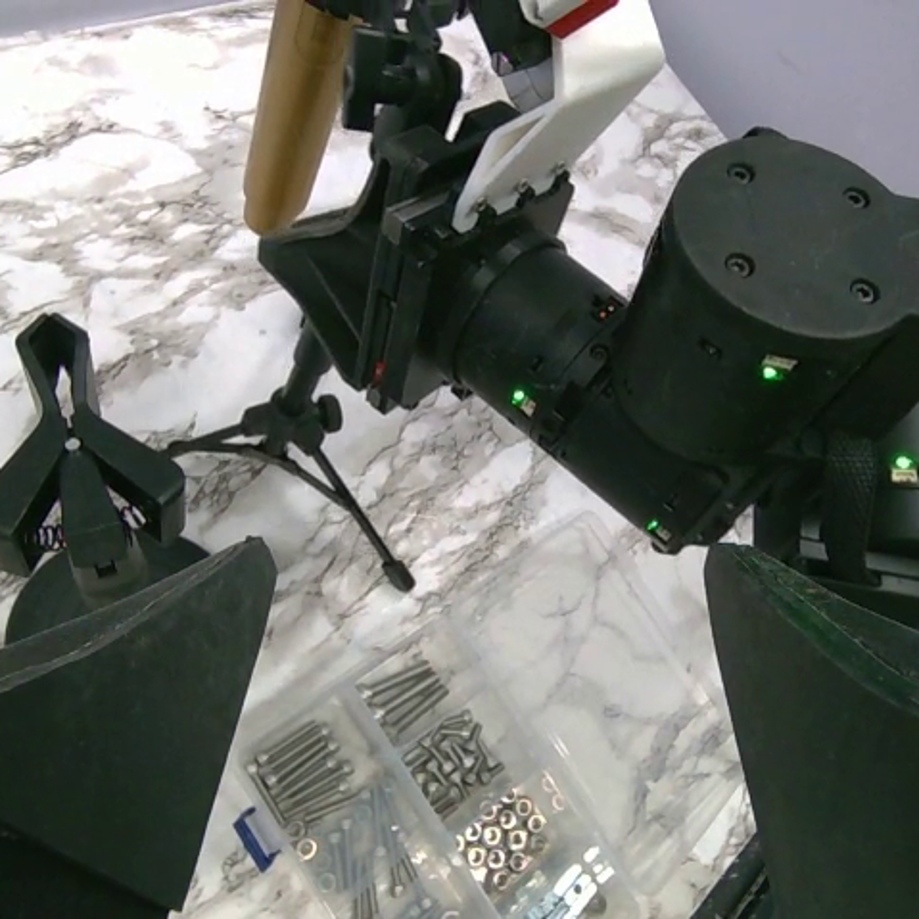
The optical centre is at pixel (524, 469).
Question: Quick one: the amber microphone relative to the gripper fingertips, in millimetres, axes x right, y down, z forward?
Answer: -68, -167, 109

